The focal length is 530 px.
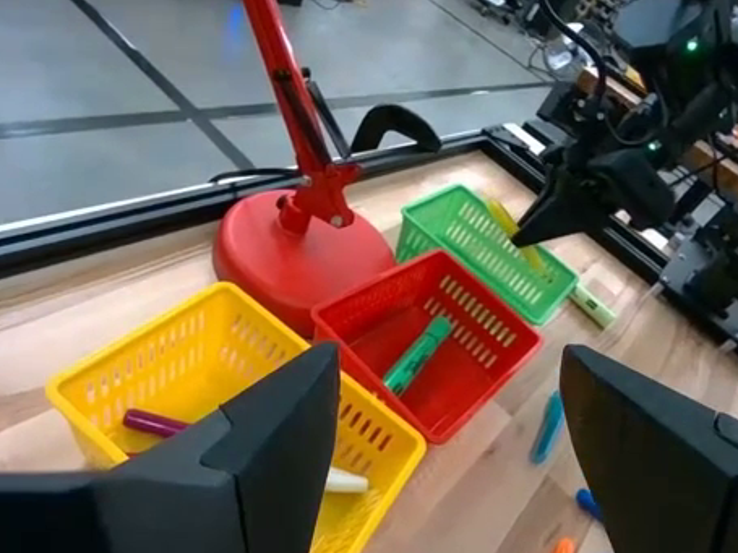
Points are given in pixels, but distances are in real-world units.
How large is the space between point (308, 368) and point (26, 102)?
2.184 metres

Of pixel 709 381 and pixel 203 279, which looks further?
pixel 709 381

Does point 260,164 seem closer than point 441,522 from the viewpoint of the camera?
No

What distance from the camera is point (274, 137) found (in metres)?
2.303

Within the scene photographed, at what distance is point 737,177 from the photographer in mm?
1423

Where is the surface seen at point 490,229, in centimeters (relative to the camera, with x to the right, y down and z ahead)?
(12.3, -4.7, 52.0)

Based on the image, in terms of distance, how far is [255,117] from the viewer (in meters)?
2.364

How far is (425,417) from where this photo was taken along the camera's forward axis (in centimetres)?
37.1

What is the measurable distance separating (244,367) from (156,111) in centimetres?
205.8

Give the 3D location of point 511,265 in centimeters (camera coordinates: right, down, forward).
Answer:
(14.3, -1.1, 51.5)

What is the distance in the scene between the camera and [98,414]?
0.894ft

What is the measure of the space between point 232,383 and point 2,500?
0.307 metres

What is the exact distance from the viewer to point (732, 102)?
395 millimetres

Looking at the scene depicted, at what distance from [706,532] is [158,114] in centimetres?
230.8

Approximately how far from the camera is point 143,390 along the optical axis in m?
0.294

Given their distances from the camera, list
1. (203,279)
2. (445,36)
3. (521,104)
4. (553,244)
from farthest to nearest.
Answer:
(445,36)
(521,104)
(553,244)
(203,279)

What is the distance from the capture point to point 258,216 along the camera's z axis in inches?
16.63
